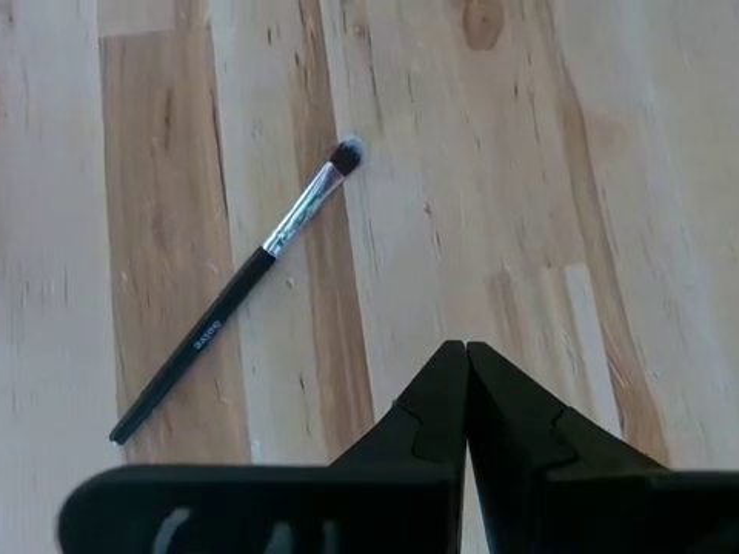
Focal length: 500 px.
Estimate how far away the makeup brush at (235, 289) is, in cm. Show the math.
Real size ≈ 13.9 cm
Endpoints: (111, 439), (361, 140)
Size in the image = √((361 - 111)² + (439 - 140)²) = 390 px
Depth = focal length · real size / size in the image = 500 · 13.9 / 390 = 17.8 cm
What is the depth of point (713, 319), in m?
0.191
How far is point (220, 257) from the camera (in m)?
0.185
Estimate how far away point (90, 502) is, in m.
0.034
